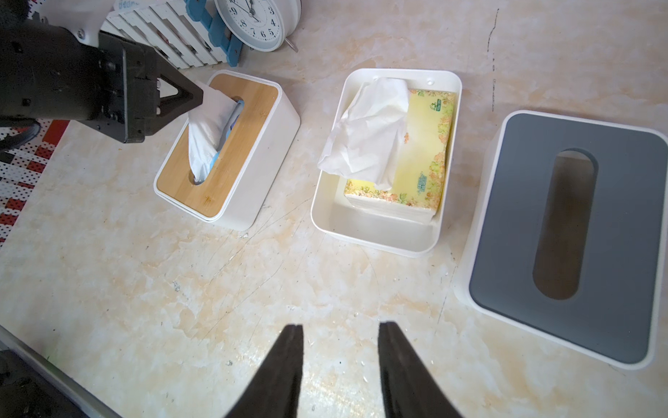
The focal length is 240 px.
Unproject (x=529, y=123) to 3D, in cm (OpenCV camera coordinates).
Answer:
(18.2, -7.4, 22.2)

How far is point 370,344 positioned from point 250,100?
30.7 cm

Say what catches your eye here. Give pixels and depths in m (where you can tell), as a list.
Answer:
- open white box (374, 235)
- grey-lined lid (566, 231)
- crumpled tissue (366, 133): 0.253 m
- yellow tissue pack (427, 155): 0.239 m

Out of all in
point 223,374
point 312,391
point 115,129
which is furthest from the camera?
point 223,374

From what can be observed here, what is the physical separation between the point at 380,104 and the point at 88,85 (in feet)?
0.809

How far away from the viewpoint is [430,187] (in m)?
0.231

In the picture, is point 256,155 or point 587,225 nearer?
point 587,225

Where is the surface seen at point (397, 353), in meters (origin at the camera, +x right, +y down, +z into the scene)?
(0.020, 0.042, 0.076)

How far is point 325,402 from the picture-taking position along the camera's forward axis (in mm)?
257

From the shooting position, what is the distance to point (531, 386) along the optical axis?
0.219 metres

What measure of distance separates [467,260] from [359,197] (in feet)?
0.375

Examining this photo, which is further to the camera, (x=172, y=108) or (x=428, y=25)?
(x=428, y=25)

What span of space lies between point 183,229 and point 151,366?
0.168 m

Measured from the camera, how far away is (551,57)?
29.2 centimetres

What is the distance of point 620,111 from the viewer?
25.8 centimetres

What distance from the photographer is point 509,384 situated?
0.732 feet

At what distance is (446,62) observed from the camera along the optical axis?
0.327m

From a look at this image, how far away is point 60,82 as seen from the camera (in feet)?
0.522
